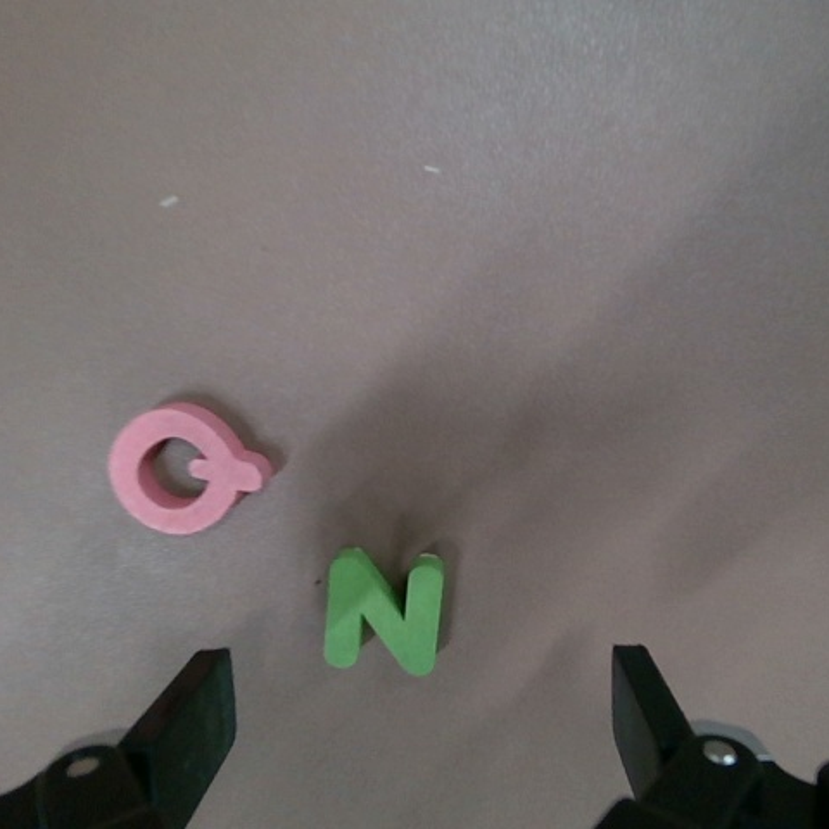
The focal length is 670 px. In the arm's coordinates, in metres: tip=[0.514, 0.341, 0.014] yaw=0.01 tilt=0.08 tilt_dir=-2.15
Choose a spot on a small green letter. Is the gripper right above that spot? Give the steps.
Small green letter: pixel (361, 594)
Spot straight below the gripper: (427, 635)
Error right in the image: about -0.017 m
Error up in the image: about 0.011 m
Image right, in the arm's axes = (cos(yaw), sin(yaw)) = (cos(0.01), sin(0.01)) = (1.000, 0.010)
Image up, in the arm's axes = (-sin(yaw), cos(yaw)) = (-0.010, 1.000)
Move = error right * image right + error up * image up = -0.017 * (1.000, 0.010) + 0.011 * (-0.010, 1.000) = (-0.017, 0.011) m
Goal = tip + move = (0.514, 0.341) + (-0.017, 0.011) = (0.497, 0.352) m
Distance to move = sqrt((-0.017)^2 + 0.011^2) = 0.02025 m
Lined up (within 0.02 m)? 0.02025 >= 0.02, so no
